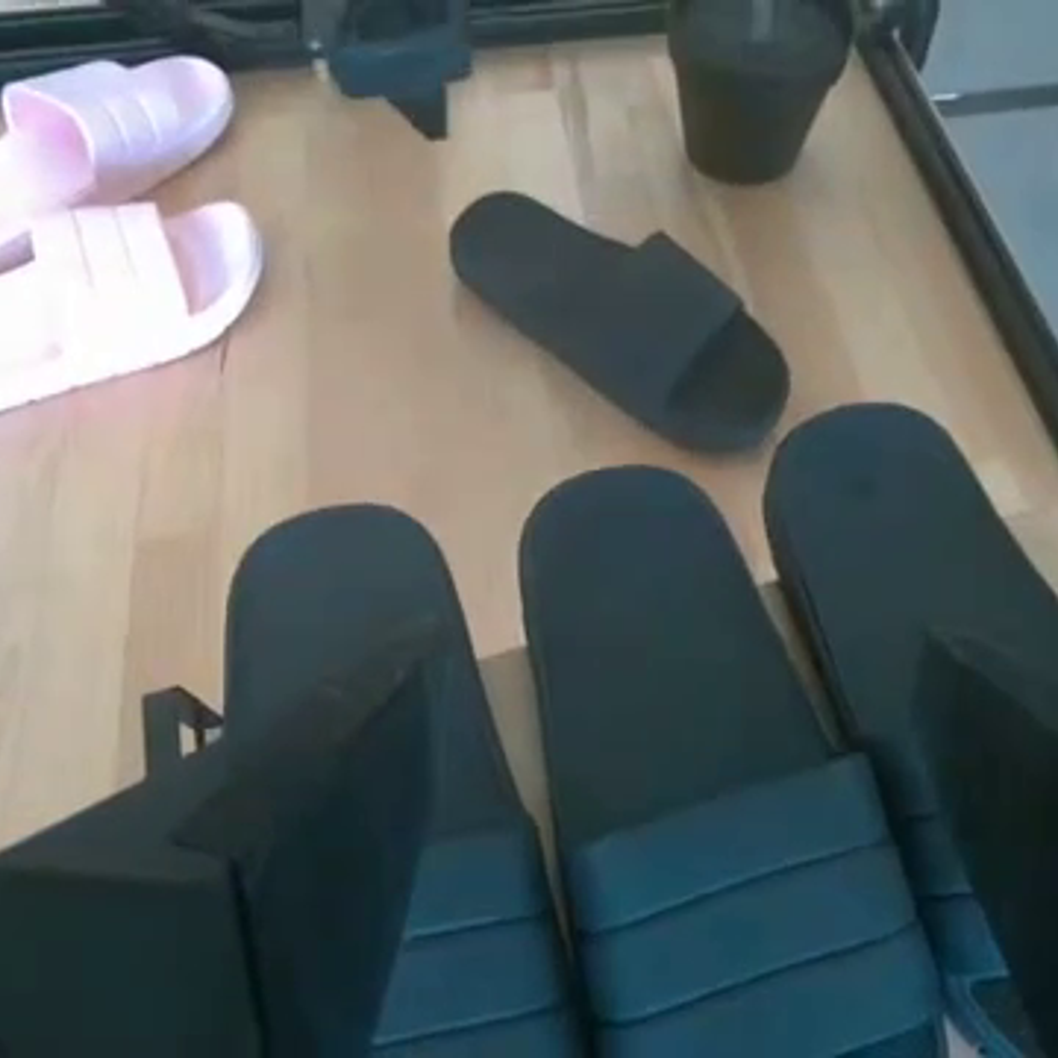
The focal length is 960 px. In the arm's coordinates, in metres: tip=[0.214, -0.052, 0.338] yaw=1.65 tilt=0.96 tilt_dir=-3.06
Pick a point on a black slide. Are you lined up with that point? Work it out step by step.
Black slide: at (739, 900)
Where the gripper would land if lowered vertically: (651, 914)
Error right in the picture ≈ 0.019 m
Error up in the picture ≈ 0.003 m
Picture right, in the arm's axes = (cos(yaw), sin(yaw)) = (cos(1.65), sin(1.65)) = (-0.079, 0.997)
Picture up, in the arm's axes = (-sin(yaw), cos(yaw)) = (-0.997, -0.079)
Move = error right × picture right + error up × picture up = 0.019 × (-0.079, 0.997) + 0.003 × (-0.997, -0.079) = (-0.004, 0.019) m
Goal = tip + move = (0.214, -0.052) + (-0.004, 0.019) = (0.210, -0.033) m
Distance to move = √((-0.004)² + 0.019²) = 0.019 m
Lined up (within 0.02 m)? 0.019 < 0.02, so yes
